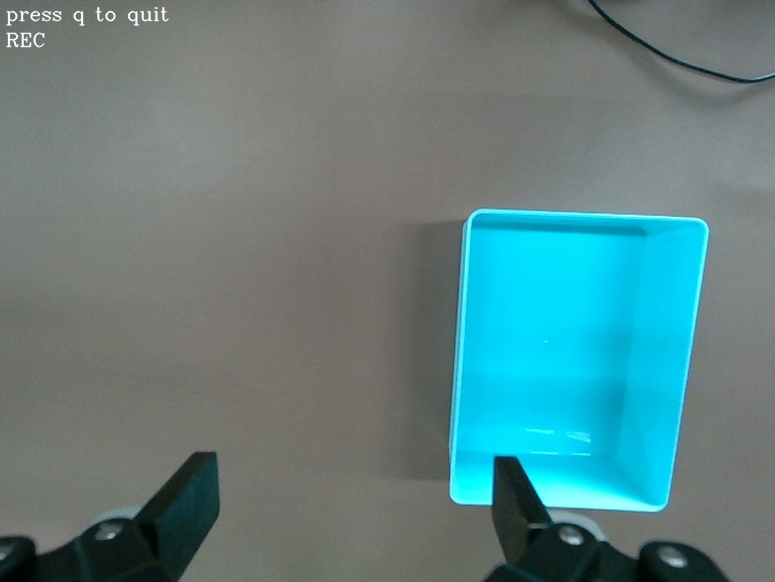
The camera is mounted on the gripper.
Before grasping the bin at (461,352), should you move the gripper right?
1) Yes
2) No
1
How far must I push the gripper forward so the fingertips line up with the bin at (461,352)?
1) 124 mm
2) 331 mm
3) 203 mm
2
